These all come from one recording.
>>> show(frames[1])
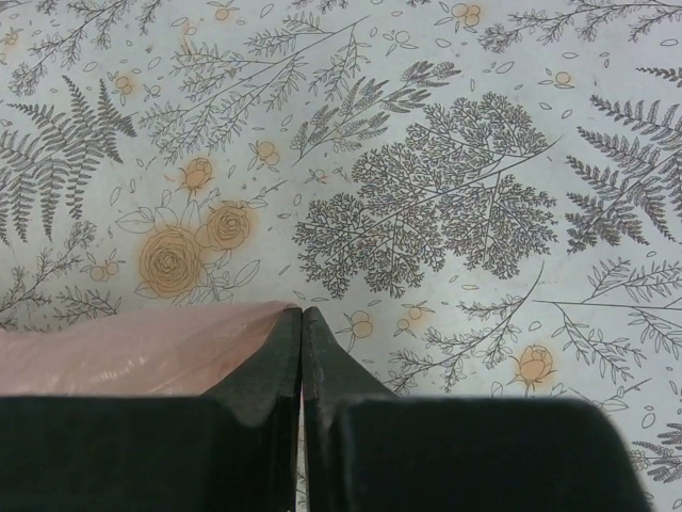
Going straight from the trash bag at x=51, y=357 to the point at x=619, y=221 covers 33 centimeters.
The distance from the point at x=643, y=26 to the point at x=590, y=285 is 15 centimeters.
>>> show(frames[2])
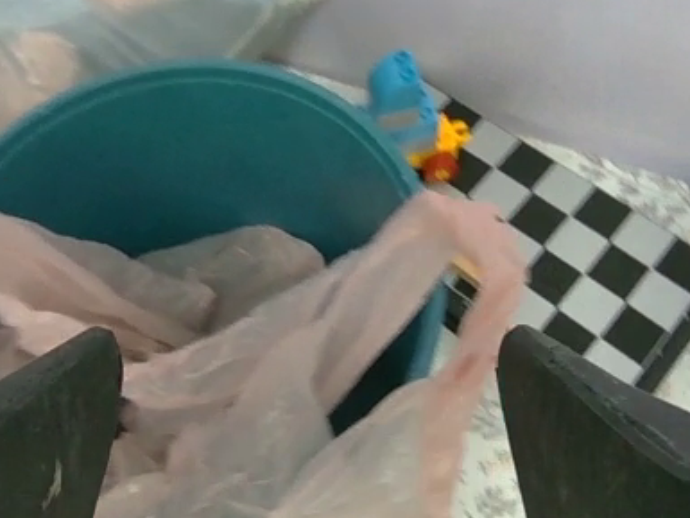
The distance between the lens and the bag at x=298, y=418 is 26 centimeters.
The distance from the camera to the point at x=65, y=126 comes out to 39 centimeters.
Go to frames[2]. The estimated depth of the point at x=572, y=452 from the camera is 11 centimeters.
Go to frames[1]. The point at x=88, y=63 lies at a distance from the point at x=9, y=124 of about 7 centimeters.
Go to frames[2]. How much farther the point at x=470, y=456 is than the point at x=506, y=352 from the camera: 42 centimeters.
